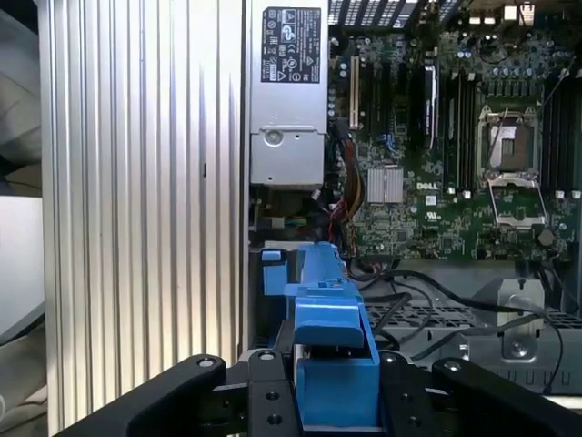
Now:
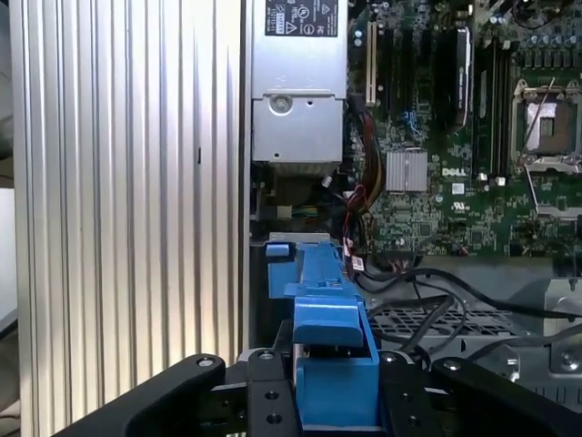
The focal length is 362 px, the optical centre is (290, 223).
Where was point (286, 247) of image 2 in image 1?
[278, 253]
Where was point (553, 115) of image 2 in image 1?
[513, 136]
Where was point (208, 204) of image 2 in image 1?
[212, 213]
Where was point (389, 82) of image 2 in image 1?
[370, 108]
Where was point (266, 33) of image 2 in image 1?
[262, 80]
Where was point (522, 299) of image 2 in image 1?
[482, 296]
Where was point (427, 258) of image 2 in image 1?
[404, 261]
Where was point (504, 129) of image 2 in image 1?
[470, 149]
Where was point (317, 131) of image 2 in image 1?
[303, 159]
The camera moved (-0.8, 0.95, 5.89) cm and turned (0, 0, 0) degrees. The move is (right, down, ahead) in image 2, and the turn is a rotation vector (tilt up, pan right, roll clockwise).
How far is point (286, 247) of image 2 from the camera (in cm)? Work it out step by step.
Same point in image 1: (278, 253)
Lens distortion: small
With the camera's turn undone = (278, 253) rotated by (0, 0, 0) degrees = (278, 253)
Shift in x = 278 - 286 = -8 px, too small to triangulate
Depth: about 26.0 cm
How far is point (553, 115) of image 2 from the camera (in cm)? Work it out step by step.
Same point in image 1: (513, 136)
Lens distortion: small
With the camera's turn undone = (513, 136) rotated by (0, 0, 0) degrees = (513, 136)
Shift in x = 513 - 553 = -40 px
Pixels from centre = 513 - 290 = 223 px
Depth = (focal length * move right - pixels from centre * move ahead) / shift = (362 * (-0.8) - 223 * 5.89) / (-40) = (-289.6 - 1313.47) / (-40) = -1603.07 / (-40) = 40.1 cm
